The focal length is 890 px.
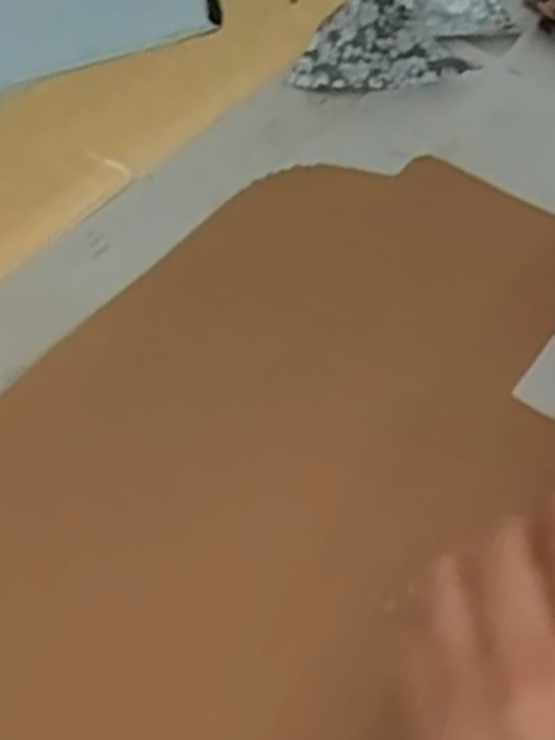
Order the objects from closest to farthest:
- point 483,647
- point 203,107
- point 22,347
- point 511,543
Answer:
point 483,647 < point 511,543 < point 22,347 < point 203,107

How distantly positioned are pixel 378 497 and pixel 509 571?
157 millimetres

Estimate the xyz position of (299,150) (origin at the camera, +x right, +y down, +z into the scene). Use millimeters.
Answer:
(13, -127, 505)

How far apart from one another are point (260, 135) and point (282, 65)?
6.5 centimetres

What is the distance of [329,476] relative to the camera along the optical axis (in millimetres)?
413

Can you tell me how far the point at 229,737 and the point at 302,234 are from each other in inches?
9.25

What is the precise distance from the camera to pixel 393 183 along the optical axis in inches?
18.91

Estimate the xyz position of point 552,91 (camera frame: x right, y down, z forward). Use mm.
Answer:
(162, -164, 497)

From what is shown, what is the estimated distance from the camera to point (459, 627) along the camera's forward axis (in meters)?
0.246

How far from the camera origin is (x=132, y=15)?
58.8 cm

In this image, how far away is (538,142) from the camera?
18.75 inches

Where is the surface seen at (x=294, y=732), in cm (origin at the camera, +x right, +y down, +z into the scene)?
(0.8, 15.1, 38.5)

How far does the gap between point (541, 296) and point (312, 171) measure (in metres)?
0.145

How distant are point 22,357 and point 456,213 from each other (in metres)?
0.233

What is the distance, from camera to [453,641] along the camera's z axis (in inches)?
9.67

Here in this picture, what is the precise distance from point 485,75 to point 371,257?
145 millimetres

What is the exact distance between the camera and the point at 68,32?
1.968ft

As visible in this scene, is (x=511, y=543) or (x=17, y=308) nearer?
(x=511, y=543)

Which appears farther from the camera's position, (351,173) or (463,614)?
(351,173)

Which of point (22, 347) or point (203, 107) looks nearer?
point (22, 347)

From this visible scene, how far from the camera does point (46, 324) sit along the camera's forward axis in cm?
46.0

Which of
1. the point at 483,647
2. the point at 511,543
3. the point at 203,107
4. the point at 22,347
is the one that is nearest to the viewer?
the point at 483,647

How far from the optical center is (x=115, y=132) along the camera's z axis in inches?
20.02
